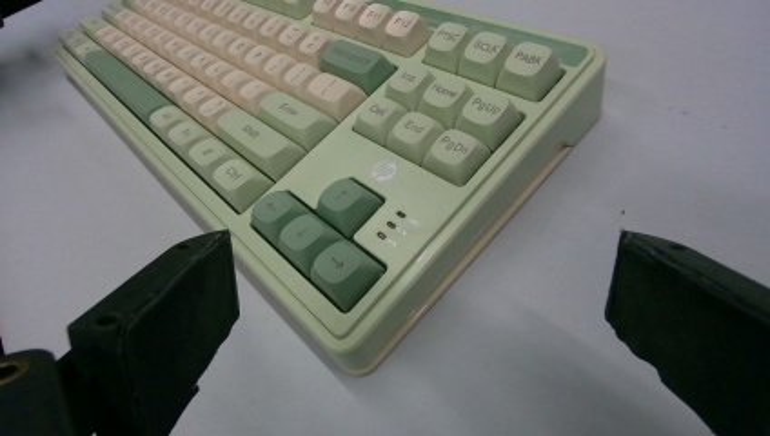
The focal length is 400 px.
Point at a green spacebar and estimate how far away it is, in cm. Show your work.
Pixel: (131, 89)
Endpoints: (114, 95), (135, 72)
Size in pixels = √((135 − 114)² + (95 − 72)²) = 31 px
Real size ≈ 1.8 cm
Depth = focal length × real size ÷ size in pixels = 400 × 1.8 ÷ 31 = 23.2 cm
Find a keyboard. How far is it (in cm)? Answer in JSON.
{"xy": [351, 128], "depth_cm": 16.5}
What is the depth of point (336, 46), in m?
0.188
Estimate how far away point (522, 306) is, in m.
0.132
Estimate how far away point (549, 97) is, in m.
0.145
